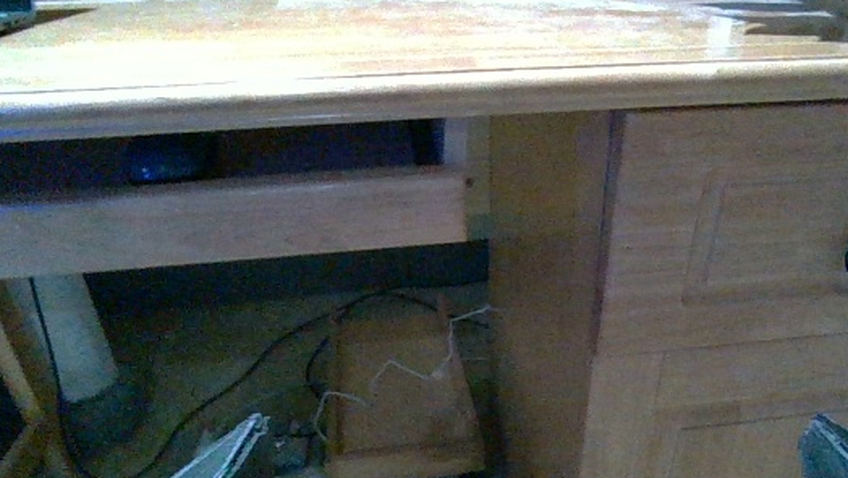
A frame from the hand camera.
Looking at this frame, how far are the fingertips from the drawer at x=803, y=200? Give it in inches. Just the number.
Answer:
16.7
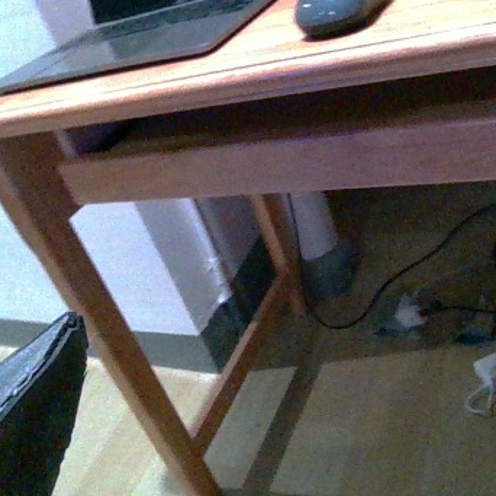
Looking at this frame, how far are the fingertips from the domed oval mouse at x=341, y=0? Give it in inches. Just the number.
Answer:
13.0
